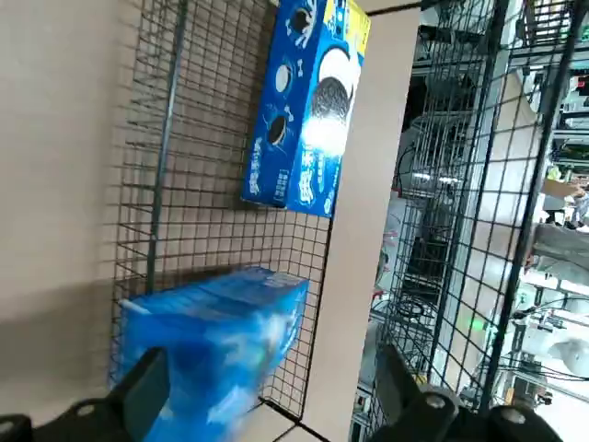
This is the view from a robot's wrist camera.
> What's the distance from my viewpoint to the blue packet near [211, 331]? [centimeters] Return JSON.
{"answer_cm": 17.0}
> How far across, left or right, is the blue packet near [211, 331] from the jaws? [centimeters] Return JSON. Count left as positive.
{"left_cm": 3.2}
